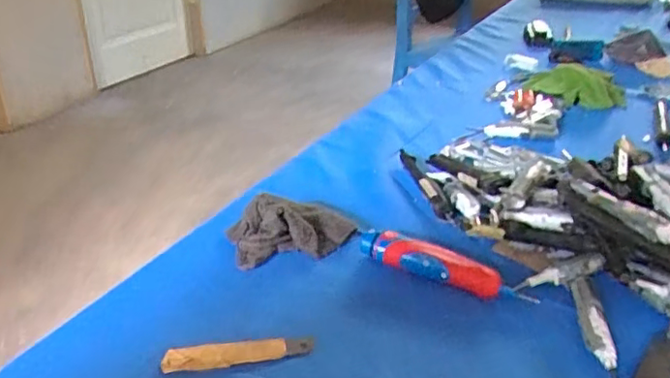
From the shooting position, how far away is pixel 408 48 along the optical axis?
1883 mm

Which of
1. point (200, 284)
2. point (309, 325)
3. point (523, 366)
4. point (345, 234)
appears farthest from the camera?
point (345, 234)

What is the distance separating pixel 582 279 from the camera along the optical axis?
508mm

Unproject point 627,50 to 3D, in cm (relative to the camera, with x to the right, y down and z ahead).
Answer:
(50.2, -23.7, 104.0)

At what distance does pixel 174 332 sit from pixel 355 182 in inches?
12.23

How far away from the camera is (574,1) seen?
141.3 centimetres

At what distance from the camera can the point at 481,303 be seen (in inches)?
19.57

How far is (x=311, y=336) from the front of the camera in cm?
48.1

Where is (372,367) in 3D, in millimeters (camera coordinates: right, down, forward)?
(28, 134, 456)

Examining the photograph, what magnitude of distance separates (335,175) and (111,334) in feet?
1.09

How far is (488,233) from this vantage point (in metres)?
0.57

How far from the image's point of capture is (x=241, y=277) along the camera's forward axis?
550mm

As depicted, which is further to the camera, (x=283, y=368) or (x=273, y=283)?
(x=273, y=283)

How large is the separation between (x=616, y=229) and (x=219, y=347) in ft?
1.09

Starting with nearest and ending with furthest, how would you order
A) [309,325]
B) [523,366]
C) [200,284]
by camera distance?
[523,366], [309,325], [200,284]

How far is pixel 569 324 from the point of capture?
0.48 m

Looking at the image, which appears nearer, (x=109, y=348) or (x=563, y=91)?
(x=109, y=348)

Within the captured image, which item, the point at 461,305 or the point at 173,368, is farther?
the point at 461,305

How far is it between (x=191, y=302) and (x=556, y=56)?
2.701ft

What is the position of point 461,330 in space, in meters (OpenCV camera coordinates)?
(0.099, 0.110, 0.475)

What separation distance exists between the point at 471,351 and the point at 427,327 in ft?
0.13

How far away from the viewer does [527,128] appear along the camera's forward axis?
793mm

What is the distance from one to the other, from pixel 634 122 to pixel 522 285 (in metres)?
0.46
